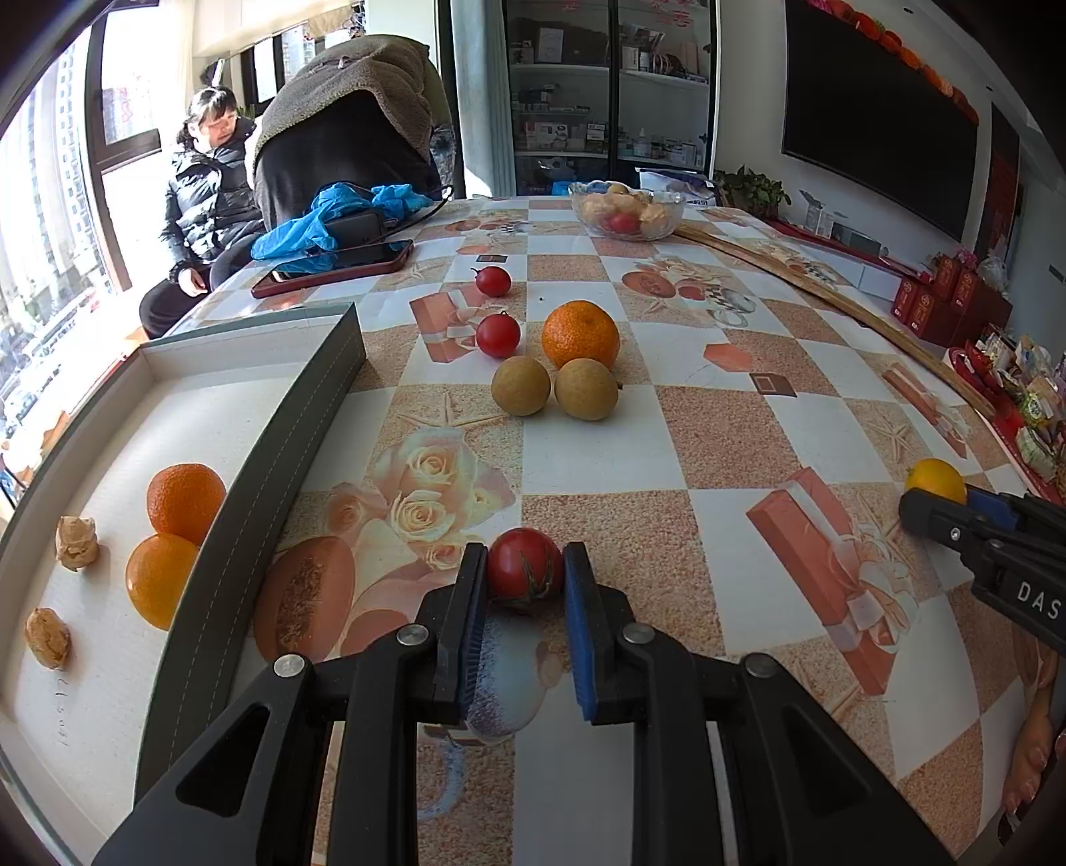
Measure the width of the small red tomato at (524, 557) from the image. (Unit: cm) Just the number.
2.1

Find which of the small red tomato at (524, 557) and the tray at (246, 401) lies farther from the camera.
tray

